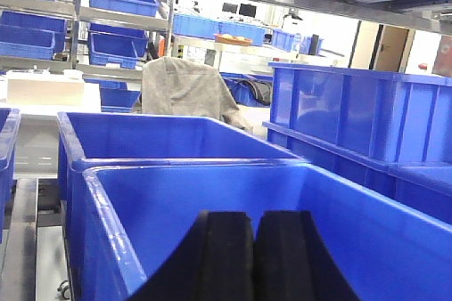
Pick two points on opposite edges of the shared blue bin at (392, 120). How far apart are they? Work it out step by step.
True span: about 15.6 cm
Endpoints: (388, 162), (397, 73)
Apparent span = sqrt((397 - 388)^2 + (162 - 73)^2) = 89 px
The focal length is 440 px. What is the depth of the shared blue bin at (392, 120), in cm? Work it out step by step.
Distance = focal length * true span / apparent span = 440 * 15.6 / 89 = 77.1 cm
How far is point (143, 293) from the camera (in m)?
0.087
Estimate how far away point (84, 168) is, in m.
0.510
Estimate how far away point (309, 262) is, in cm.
9.7
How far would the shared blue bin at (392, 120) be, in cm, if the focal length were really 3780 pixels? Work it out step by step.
Distance = focal length * true span / apparent span = 3780 * 15.6 / 89 = 662.6 cm
